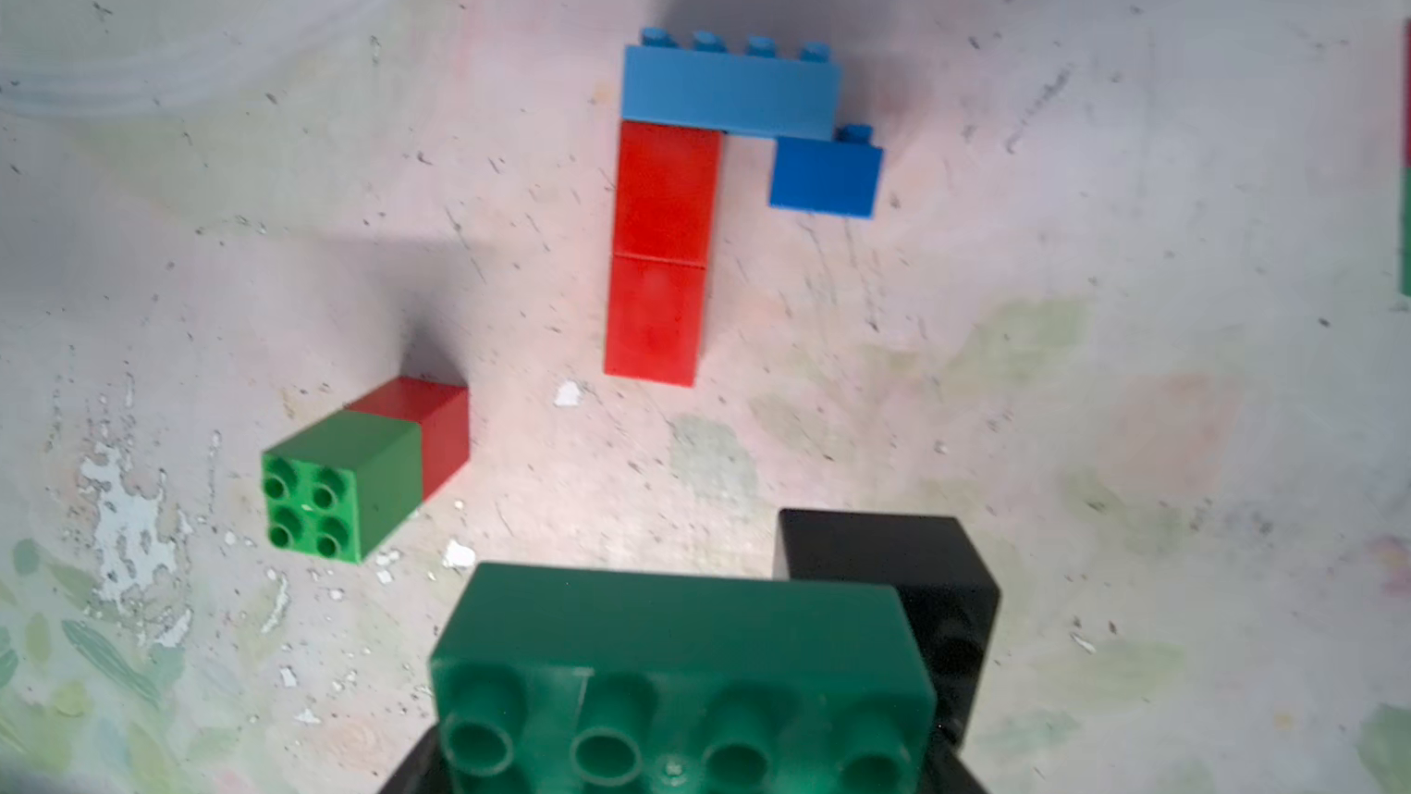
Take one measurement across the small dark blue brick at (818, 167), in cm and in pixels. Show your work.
True span ~ 3.1 cm
Opposite edges: (774, 162), (880, 174)
Apparent span = sqrt((880 - 774)**2 + (174 - 162)**2) = 107 px
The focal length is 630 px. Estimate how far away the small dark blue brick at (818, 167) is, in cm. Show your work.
Depth = focal length * true span / apparent span = 630 * 3.1 / 107 = 18.3 cm
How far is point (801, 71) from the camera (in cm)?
18.2
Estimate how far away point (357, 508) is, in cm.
19.6
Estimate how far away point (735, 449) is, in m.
0.25
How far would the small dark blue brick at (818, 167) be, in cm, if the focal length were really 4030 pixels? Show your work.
Depth = focal length * true span / apparent span = 4030 * 3.1 / 107 = 116.8 cm
